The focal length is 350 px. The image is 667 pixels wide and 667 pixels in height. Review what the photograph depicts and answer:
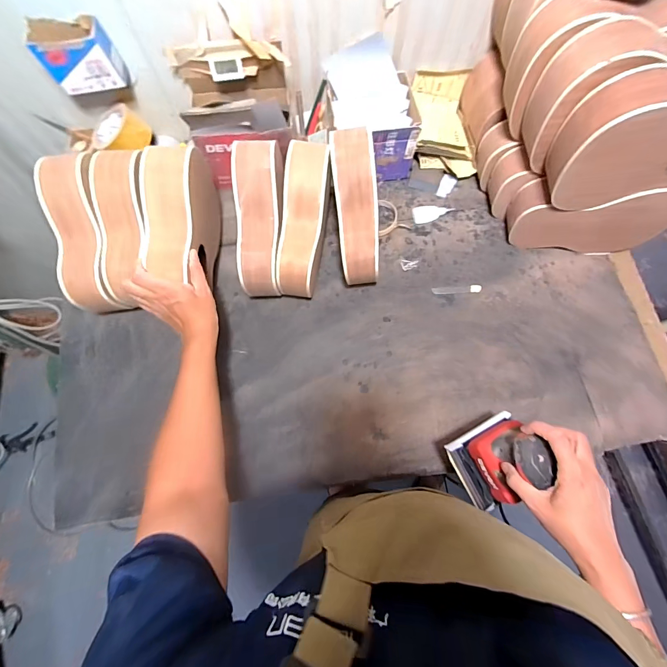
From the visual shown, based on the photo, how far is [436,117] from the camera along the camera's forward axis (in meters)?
0.767

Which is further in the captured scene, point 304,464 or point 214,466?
point 304,464

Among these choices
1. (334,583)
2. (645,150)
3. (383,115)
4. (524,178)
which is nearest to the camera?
(334,583)

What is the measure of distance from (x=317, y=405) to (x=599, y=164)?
0.588m

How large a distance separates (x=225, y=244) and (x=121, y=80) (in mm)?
323

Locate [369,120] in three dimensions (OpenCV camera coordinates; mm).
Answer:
(77, -457, 743)

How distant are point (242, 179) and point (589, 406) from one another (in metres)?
0.758

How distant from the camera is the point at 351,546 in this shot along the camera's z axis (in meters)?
0.248

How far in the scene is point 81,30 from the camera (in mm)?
566

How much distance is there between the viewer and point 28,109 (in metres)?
0.697

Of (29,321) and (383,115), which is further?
(29,321)

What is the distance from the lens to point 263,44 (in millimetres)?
593

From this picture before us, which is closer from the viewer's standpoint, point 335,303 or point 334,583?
point 334,583

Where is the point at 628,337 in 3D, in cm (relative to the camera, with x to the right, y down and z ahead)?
(59.6, 0.7, 70.1)

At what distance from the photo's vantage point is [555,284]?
2.402 feet

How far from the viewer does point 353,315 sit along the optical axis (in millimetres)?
721

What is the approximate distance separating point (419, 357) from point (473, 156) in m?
0.461

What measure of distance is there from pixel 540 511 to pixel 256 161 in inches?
24.98

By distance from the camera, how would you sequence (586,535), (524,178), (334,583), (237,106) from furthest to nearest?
(524,178)
(237,106)
(586,535)
(334,583)

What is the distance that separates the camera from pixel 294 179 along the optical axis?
57.3cm

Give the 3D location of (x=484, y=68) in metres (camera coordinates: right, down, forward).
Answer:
(0.299, -0.523, 0.685)

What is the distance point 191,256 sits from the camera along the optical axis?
1.745 feet

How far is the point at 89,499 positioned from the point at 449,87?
108.9cm
